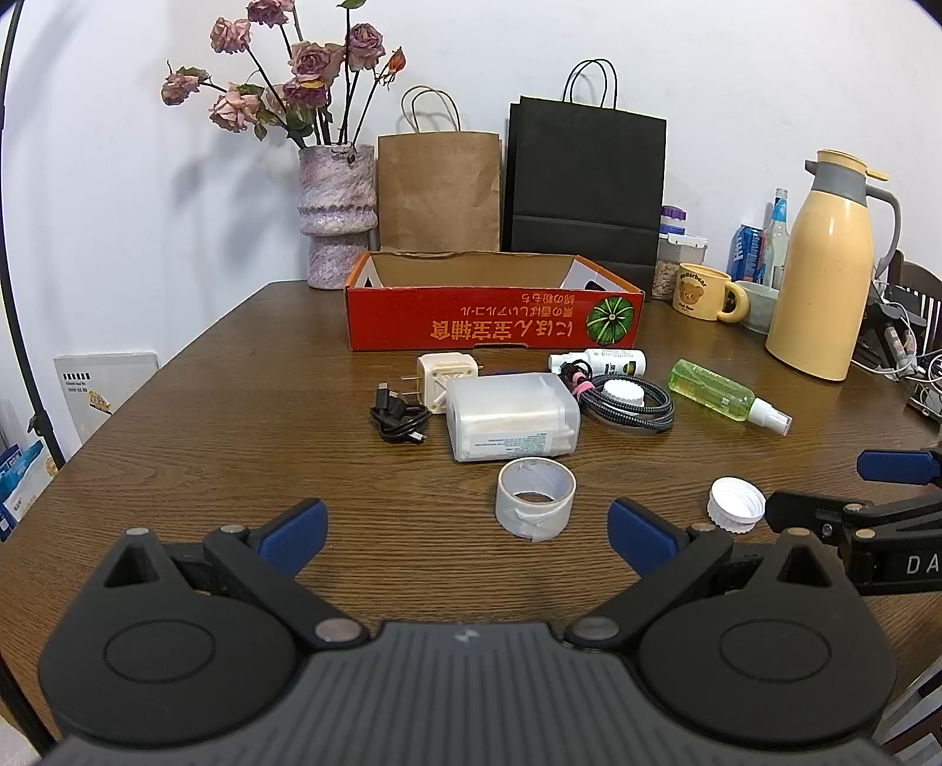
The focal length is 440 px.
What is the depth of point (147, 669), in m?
0.039
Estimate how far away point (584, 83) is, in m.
0.638
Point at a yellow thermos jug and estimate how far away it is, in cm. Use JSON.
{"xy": [829, 261], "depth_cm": 40.3}
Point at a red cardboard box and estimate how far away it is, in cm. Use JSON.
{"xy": [436, 301], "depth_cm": 44.1}
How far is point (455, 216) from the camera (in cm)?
68.5
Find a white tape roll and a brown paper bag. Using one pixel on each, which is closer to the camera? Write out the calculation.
White tape roll: pixel (537, 522), depth ~ 22.8 cm
Brown paper bag: pixel (440, 182), depth ~ 66.6 cm
Compare the depths: 22.8 < 66.6
Closer: white tape roll
